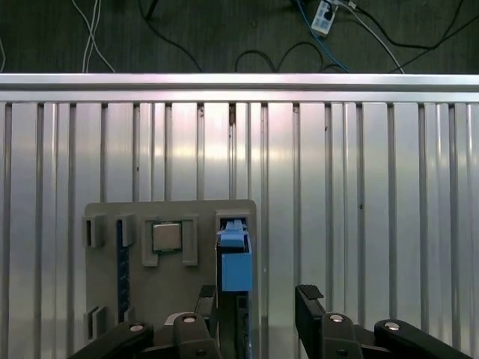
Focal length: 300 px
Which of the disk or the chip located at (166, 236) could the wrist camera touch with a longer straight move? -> the chip
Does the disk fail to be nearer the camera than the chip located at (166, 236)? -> no
